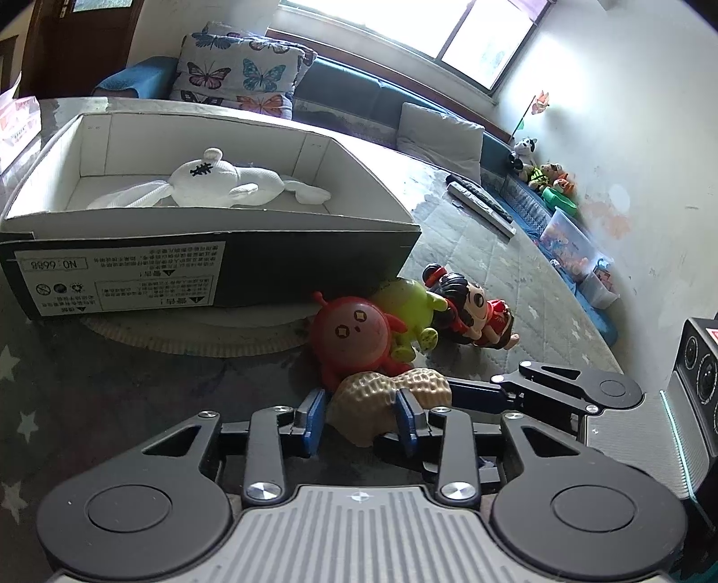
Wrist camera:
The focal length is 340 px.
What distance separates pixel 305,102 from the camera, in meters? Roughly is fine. 1.5m
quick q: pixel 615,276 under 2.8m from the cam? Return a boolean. True
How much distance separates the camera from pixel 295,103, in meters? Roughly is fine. 1.5m
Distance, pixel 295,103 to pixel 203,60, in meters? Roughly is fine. 0.6m
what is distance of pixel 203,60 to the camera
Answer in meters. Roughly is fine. 1.0m
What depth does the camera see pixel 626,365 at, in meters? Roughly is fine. 1.5m
